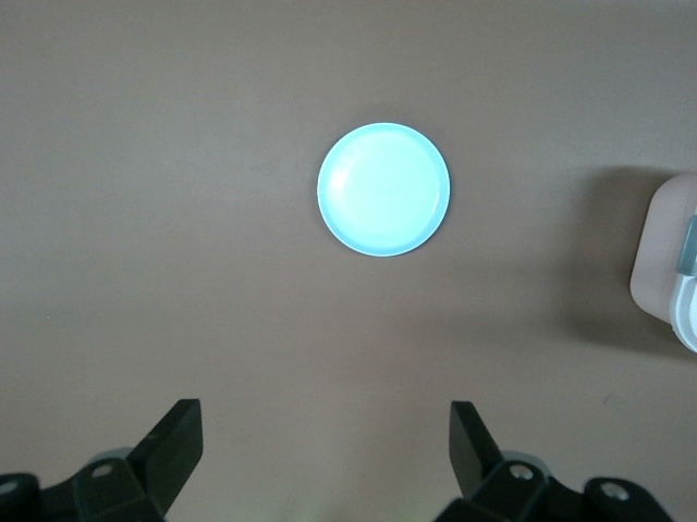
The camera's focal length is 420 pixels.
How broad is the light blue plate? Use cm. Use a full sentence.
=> The light blue plate has a width of 18.6 cm.
